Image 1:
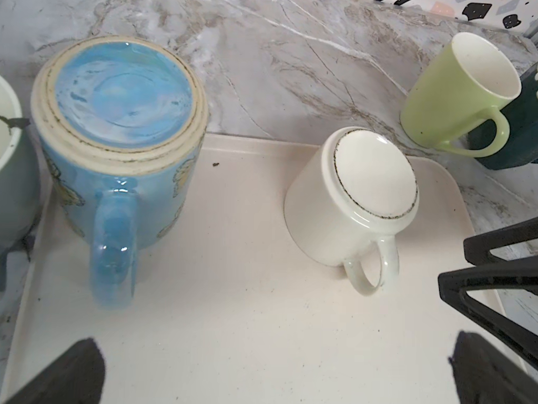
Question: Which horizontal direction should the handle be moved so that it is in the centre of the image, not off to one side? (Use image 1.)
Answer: right

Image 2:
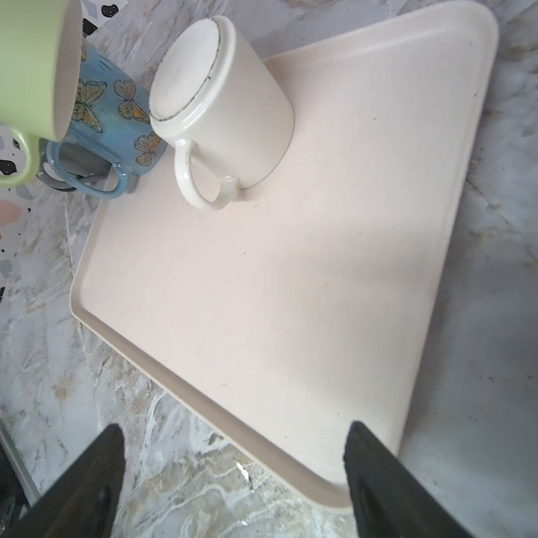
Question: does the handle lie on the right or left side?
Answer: left

